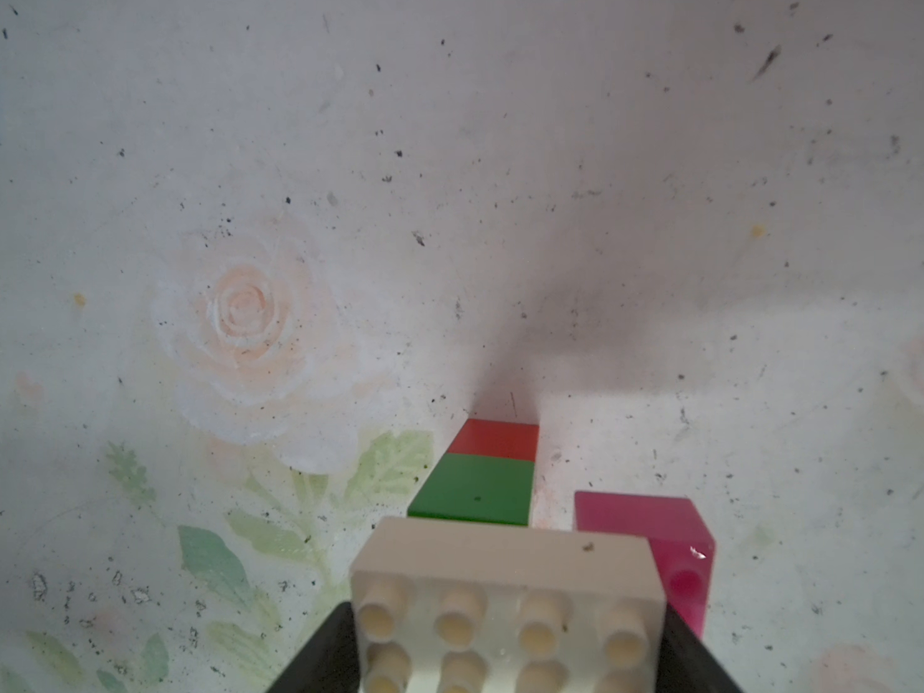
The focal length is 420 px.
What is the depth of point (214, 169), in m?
0.18
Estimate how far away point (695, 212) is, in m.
0.15
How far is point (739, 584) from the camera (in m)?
0.18
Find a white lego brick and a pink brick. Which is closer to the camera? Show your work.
White lego brick: pixel (492, 612), depth ~ 8.3 cm
Pink brick: pixel (675, 540), depth ~ 11.5 cm
Depths: 8.3 < 11.5
Closer: white lego brick
